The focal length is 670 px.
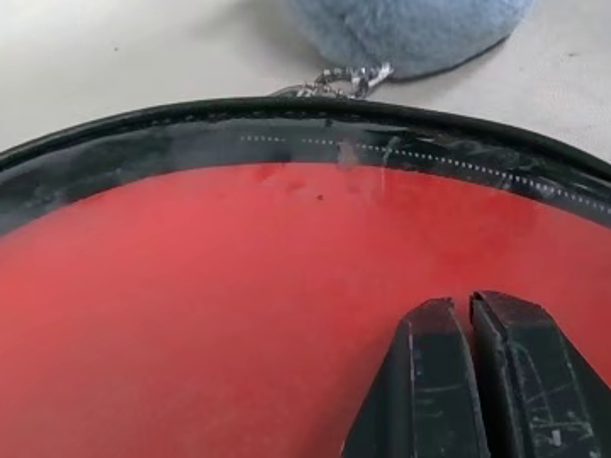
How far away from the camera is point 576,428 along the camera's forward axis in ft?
0.207

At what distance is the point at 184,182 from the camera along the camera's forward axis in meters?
0.132

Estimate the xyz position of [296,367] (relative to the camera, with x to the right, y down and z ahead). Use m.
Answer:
(-0.001, 0.021, 0.104)

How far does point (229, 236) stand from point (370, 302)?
0.029 metres

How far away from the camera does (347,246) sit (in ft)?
0.387

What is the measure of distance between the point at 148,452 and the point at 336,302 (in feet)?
0.118

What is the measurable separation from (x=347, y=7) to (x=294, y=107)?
0.163ft

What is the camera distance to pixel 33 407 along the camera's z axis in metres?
0.106

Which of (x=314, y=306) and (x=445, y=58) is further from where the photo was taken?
(x=445, y=58)

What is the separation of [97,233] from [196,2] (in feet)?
0.368

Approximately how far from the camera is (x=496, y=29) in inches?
7.10

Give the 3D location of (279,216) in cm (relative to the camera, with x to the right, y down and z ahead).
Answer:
(-0.5, -0.2, 12.4)

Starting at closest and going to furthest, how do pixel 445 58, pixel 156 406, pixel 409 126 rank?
pixel 156 406 < pixel 409 126 < pixel 445 58

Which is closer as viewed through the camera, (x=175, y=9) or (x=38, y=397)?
(x=38, y=397)

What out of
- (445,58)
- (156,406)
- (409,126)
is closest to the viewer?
(156,406)

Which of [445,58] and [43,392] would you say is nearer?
[43,392]

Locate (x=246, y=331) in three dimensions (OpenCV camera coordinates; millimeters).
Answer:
(-9, 17, 109)

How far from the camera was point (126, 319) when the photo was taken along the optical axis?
0.114 m

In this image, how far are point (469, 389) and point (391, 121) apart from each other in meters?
0.074

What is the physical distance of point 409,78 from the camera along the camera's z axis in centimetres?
18.4

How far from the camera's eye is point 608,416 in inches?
2.56

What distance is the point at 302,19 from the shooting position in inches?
7.19

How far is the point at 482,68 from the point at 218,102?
0.080 m
